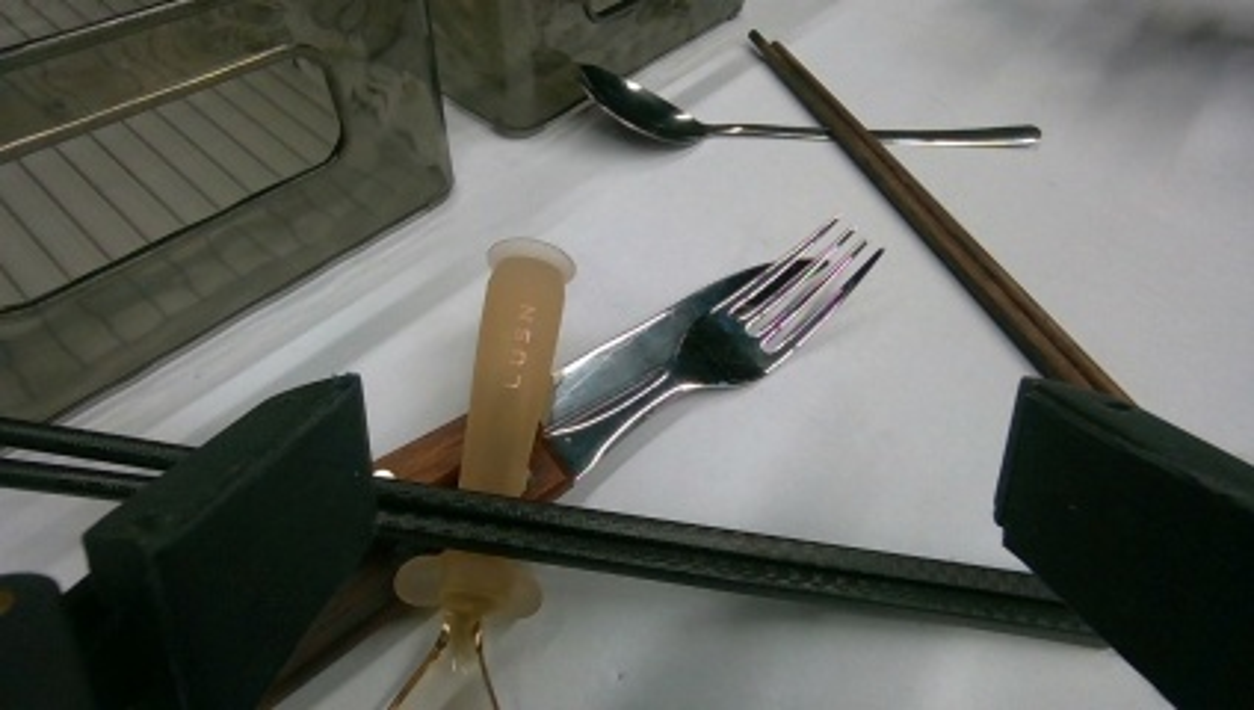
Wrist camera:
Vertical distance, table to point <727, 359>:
0 mm
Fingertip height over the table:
46 mm
